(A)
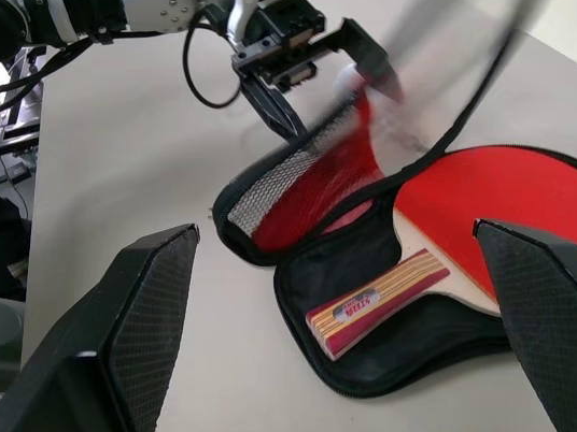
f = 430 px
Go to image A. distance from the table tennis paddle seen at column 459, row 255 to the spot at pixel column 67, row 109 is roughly forty-four centimetres
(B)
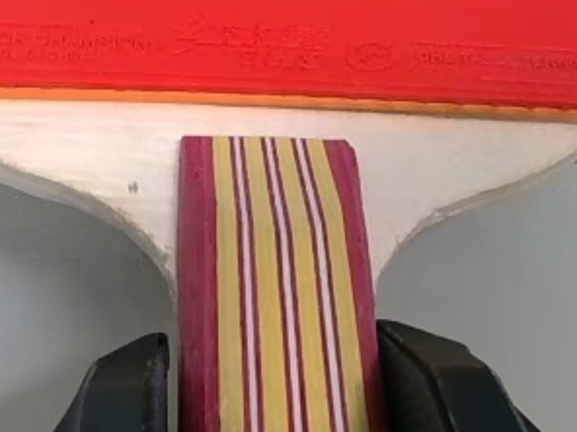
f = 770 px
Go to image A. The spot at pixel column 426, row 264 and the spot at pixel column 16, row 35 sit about thirty-two centimetres from each other.
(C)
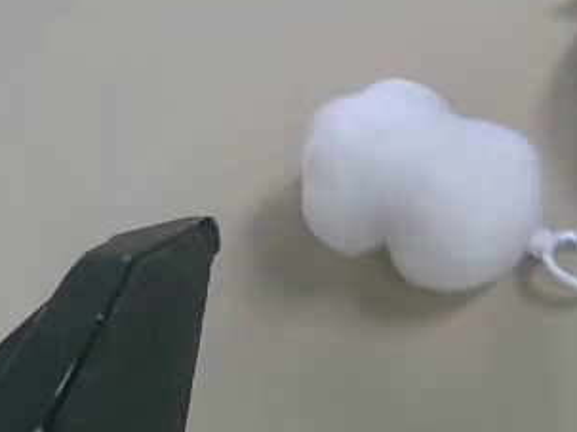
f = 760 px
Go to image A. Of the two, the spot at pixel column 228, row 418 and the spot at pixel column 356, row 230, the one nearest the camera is the spot at pixel column 228, row 418.
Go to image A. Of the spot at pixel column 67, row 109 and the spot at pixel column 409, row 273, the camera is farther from the spot at pixel column 67, row 109.
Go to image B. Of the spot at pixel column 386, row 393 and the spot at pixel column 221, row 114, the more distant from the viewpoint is the spot at pixel column 221, row 114.
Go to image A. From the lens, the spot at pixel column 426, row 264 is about twenty-nine centimetres away.
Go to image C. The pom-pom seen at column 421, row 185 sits nineteen centimetres from the camera.
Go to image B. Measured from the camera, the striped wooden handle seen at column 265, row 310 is nine centimetres away.
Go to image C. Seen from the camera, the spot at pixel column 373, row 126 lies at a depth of nineteen centimetres.
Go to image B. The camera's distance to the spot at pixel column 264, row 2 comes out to twelve centimetres.
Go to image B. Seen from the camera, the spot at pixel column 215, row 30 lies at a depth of twelve centimetres.
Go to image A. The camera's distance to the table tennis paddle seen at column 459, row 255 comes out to twenty-nine centimetres.
